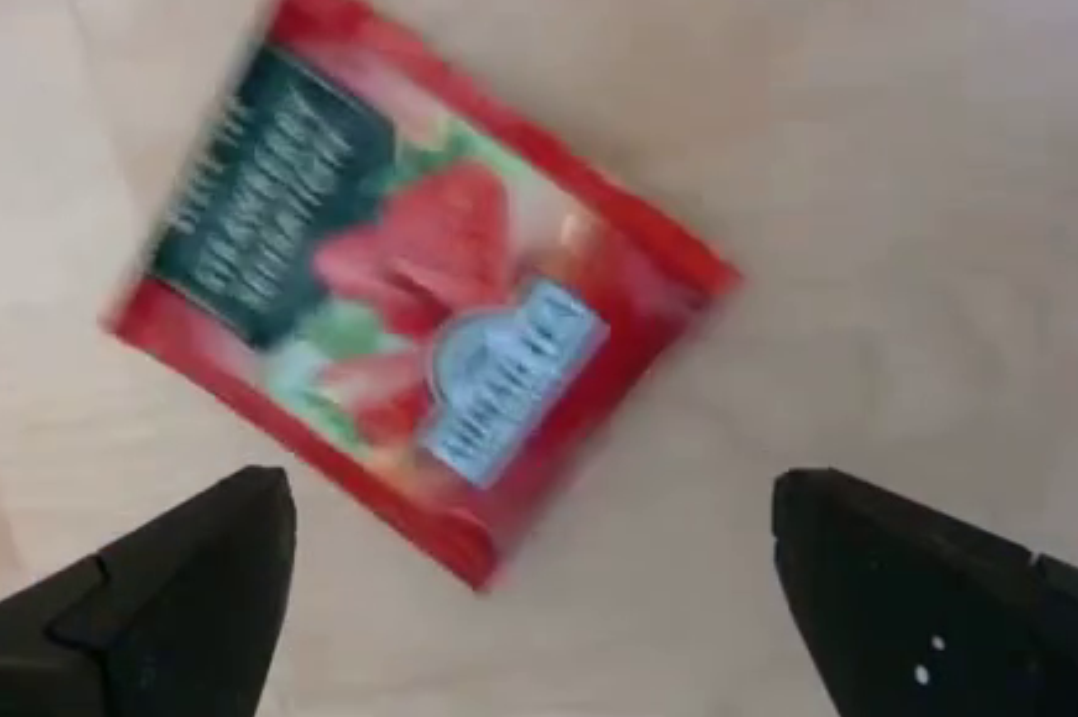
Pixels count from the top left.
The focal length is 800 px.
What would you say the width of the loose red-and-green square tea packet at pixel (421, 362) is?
0.075 m.

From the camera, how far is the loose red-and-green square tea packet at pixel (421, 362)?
0.123 m.

